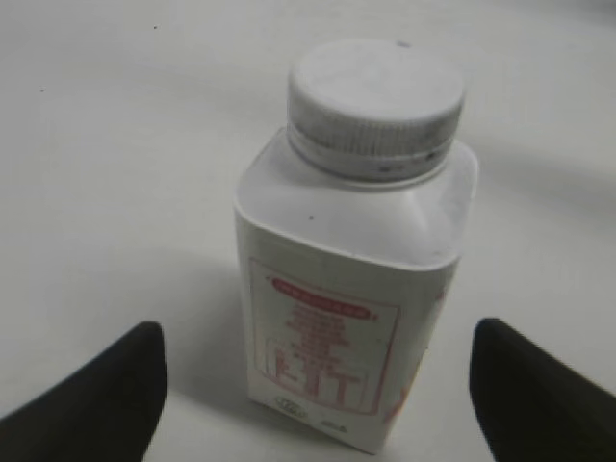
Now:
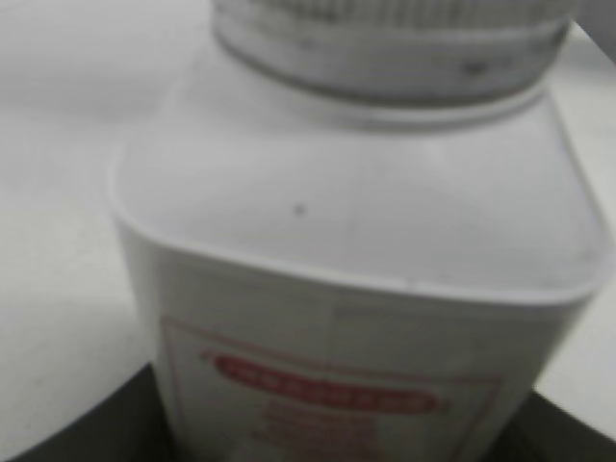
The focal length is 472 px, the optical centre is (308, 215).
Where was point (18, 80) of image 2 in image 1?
out of view
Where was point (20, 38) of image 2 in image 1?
out of view
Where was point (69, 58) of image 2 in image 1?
out of view
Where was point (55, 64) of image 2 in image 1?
out of view
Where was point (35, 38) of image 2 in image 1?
out of view
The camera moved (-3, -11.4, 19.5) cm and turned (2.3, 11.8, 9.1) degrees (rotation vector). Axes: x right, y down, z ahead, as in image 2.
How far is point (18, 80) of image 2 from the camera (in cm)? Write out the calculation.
Match in image 1: out of view, so can't triangulate
Depth by eye ≈ 25.1 cm
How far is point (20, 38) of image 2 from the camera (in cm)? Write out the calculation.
Match in image 1: out of view, so can't triangulate
Depth by eye ≈ 29.0 cm
